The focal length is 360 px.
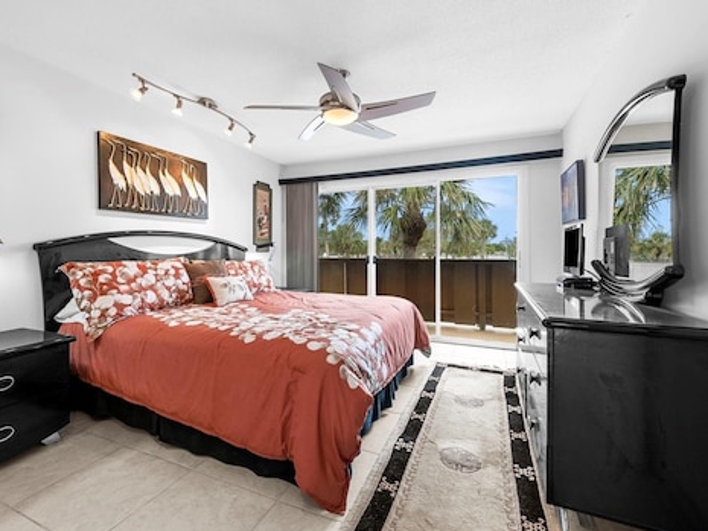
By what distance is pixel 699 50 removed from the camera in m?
1.56

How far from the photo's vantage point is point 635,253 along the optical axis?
191cm

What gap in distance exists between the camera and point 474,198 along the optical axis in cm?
488

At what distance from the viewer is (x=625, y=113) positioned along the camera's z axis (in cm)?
204

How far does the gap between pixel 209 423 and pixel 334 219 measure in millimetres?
3902

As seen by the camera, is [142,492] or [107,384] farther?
[107,384]

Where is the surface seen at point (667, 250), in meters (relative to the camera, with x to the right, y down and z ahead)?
(1.33, -0.07, 1.67)

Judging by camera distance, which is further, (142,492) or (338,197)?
(338,197)

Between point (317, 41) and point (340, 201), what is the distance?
3168mm

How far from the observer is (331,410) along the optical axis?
1567 millimetres

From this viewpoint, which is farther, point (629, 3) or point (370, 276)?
point (370, 276)

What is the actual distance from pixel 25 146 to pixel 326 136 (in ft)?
8.71

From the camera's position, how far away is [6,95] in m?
2.17

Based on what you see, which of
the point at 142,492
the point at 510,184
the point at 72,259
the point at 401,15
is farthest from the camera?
the point at 510,184

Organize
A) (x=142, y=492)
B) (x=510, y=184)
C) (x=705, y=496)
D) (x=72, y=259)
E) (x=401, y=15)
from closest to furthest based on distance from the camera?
(x=705, y=496)
(x=142, y=492)
(x=401, y=15)
(x=72, y=259)
(x=510, y=184)

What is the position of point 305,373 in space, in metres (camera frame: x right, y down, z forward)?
(-0.23, 0.49, 1.63)

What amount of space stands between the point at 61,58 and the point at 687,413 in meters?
3.81

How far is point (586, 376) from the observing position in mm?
1393

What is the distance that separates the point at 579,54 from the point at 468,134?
160cm

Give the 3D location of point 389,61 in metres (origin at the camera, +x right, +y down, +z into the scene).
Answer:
(0.22, -1.40, 2.50)

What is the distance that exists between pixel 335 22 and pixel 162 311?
87.6 inches

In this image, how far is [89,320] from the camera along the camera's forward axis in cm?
218

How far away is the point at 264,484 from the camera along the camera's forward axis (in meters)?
1.75
